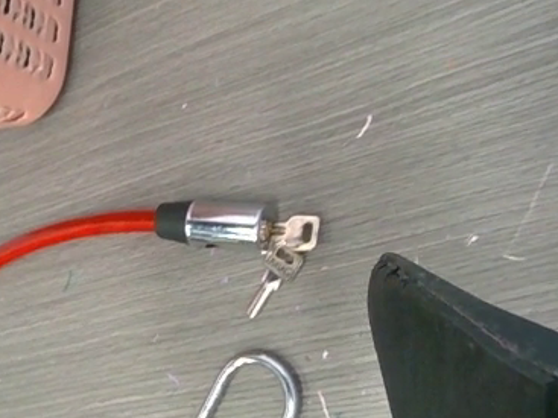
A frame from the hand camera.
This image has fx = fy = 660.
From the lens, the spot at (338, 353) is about 32.2 cm away.
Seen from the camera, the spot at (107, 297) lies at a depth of 36.8 cm.
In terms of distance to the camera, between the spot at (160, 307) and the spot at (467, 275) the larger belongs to the spot at (160, 307).
